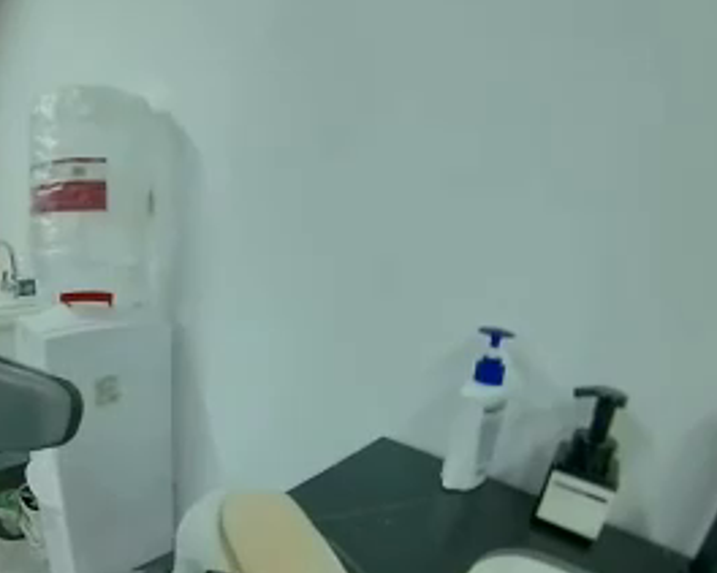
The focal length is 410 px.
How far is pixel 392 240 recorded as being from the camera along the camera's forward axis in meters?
0.521

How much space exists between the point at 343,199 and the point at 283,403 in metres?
0.310

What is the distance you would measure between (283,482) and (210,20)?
2.661 feet

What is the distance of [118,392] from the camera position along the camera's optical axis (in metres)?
0.638

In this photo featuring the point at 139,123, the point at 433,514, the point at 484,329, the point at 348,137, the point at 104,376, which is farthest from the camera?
the point at 139,123

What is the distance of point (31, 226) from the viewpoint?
23.71 inches

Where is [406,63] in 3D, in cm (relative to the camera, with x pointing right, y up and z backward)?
(6.9, 26.0, -49.9)

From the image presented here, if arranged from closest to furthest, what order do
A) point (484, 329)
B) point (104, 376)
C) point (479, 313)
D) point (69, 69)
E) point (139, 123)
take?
point (484, 329)
point (479, 313)
point (104, 376)
point (139, 123)
point (69, 69)

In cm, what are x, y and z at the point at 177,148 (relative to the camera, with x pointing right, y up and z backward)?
(-32.1, 27.9, -73.2)

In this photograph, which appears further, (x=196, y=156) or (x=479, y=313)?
(x=196, y=156)

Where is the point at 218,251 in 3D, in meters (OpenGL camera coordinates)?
(-0.232, 0.066, -0.682)

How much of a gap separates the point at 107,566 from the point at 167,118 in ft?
3.158

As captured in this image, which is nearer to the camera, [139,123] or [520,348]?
[520,348]

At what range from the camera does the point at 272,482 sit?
626mm

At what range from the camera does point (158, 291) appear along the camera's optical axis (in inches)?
29.77

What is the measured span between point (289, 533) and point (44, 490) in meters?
0.711

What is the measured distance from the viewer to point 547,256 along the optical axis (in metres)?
0.430

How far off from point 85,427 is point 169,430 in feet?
0.629

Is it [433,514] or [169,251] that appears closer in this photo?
[433,514]

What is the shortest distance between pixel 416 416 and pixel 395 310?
12.9 cm

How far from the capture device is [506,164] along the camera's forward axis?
0.449 metres

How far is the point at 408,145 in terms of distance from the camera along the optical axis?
0.505 meters

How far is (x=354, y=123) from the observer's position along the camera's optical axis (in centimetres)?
54.3
